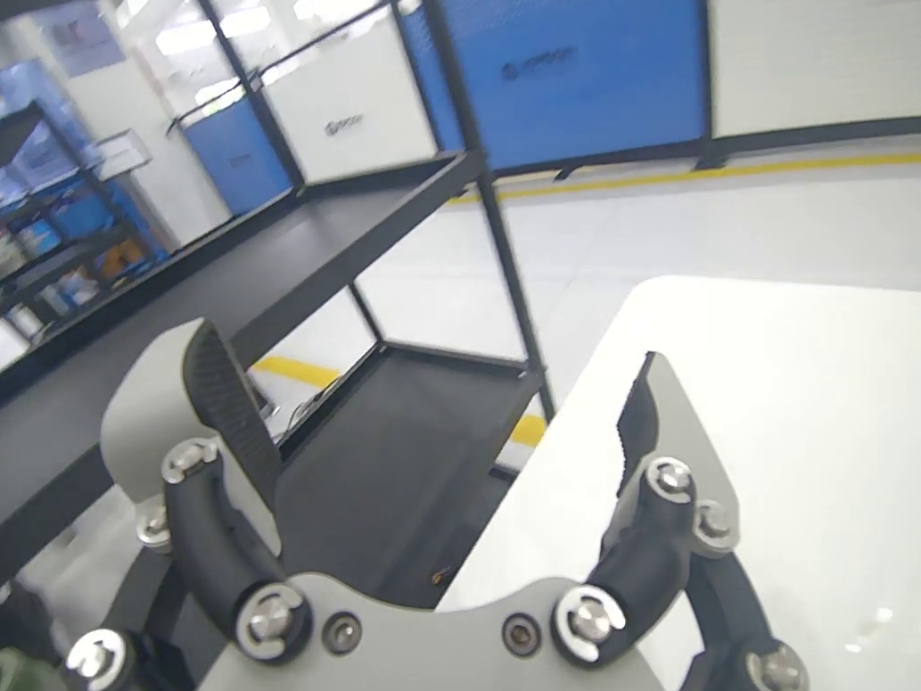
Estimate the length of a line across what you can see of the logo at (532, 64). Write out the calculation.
True span ≈ 38.5 cm
Opposite edges: (502, 74), (577, 51)
Apparent span = √((577 − 502)² + (74 − 51)²) = 78 px
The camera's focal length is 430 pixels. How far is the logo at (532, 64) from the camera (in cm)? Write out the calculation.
Depth = focal length × true span / apparent span = 430 × 38.5 / 78 = 212.2 cm
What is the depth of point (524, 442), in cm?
109.3
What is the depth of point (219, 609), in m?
0.061
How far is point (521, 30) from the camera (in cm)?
203.1
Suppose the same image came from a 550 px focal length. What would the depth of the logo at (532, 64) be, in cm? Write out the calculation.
Depth = focal length × true span / apparent span = 550 × 38.5 / 78 = 271.5 cm
